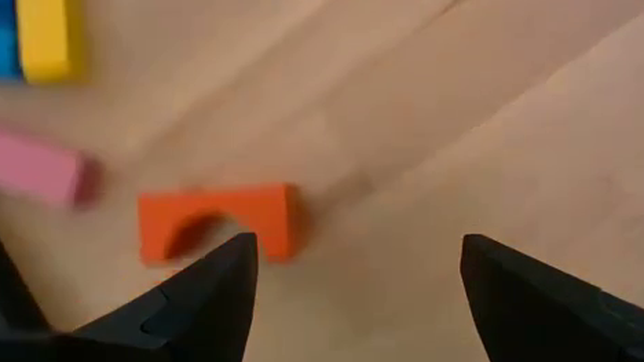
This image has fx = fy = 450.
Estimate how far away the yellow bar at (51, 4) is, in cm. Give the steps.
True size ≈ 2.8 cm
Endpoints: (16, 7), (80, 2)
Size in pixels = √((80 − 16)² + (7 − 2)²) = 64 px
Depth = focal length × true size / size in pixels = 450 × 2.8 / 64 = 19.7 cm
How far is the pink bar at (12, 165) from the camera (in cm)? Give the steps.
True size ≈ 2.8 cm
Endpoints: (4, 191), (23, 132)
Size in pixels = √((23 − 4)² + (191 − 132)²) = 62 px
Depth = focal length × true size / size in pixels = 450 × 2.8 / 62 = 20.3 cm
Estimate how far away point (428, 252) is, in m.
0.189
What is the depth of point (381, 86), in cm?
19.3
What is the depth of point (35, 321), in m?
0.207
